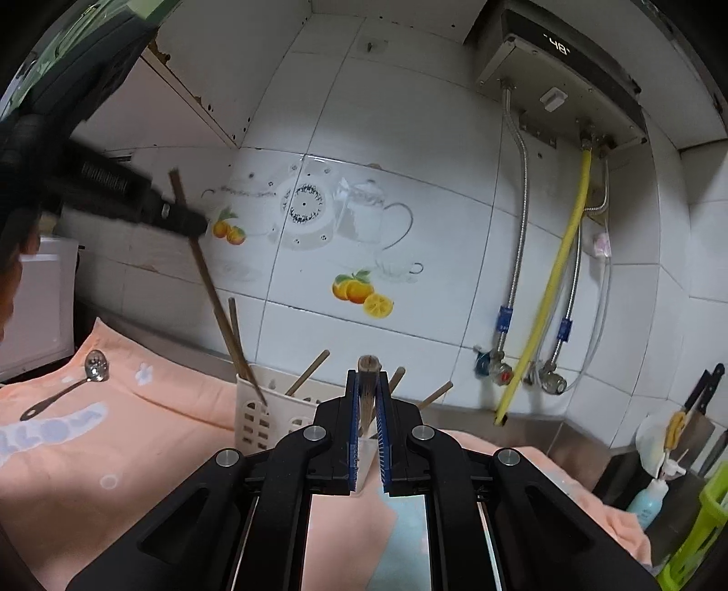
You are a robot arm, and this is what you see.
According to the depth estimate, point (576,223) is 13.6 inches from the camera.
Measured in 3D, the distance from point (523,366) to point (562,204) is 13.2 inches.
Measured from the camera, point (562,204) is 17.0 inches away.
